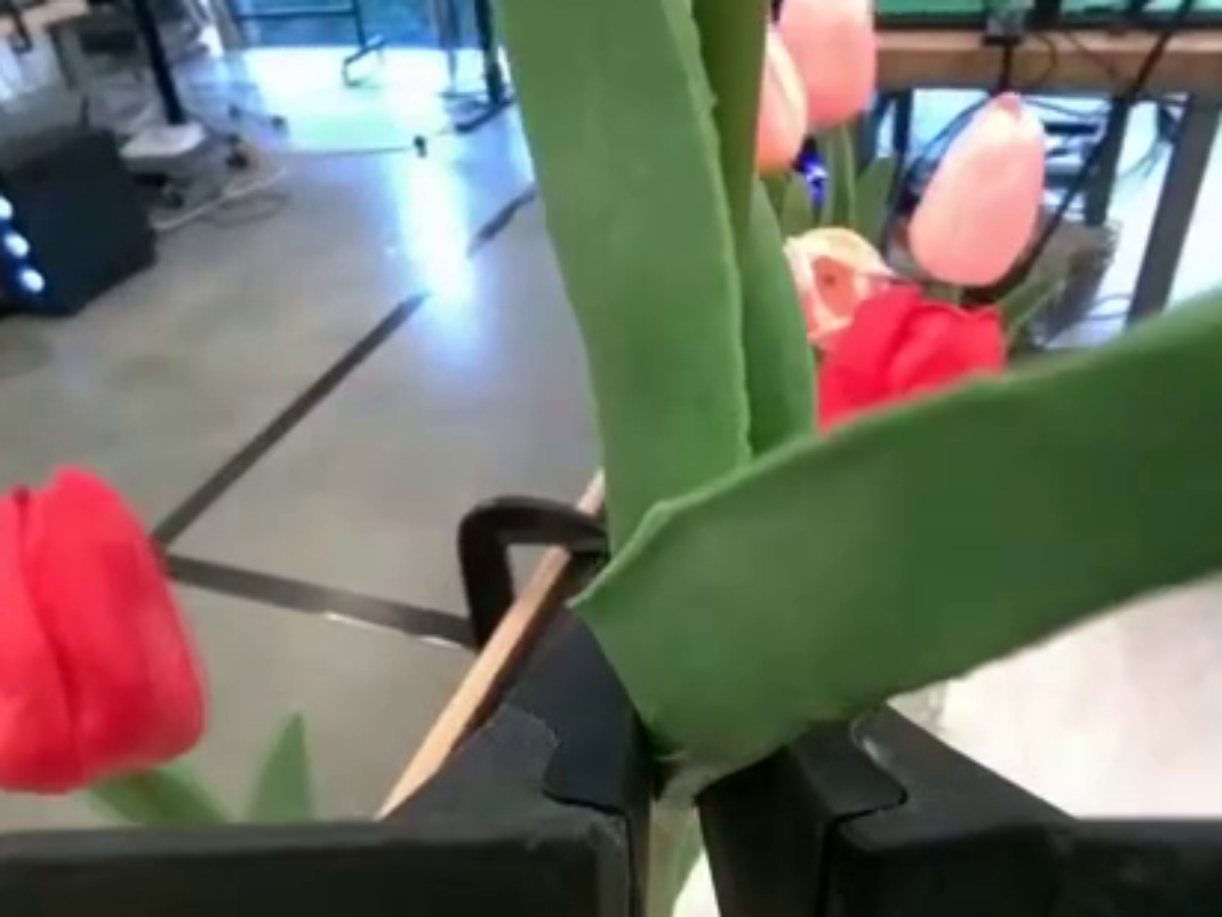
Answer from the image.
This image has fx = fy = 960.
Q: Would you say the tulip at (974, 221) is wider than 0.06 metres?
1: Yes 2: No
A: 2
